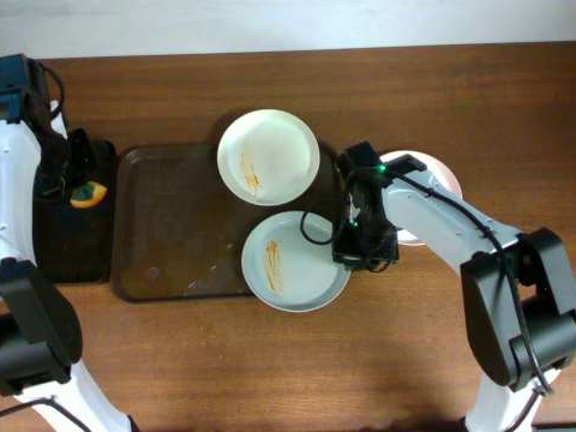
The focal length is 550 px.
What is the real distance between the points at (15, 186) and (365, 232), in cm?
45.3
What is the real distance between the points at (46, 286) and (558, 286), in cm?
45.8
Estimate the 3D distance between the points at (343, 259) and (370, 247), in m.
0.046
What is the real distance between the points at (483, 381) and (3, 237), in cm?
51.1
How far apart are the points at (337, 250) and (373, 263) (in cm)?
6.5
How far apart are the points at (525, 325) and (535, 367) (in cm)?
4.0
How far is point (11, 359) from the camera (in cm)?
49.0
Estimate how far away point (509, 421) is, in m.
0.597
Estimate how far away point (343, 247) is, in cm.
81.7
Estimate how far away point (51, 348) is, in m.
0.494
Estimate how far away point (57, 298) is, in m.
0.506
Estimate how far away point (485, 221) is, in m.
0.545
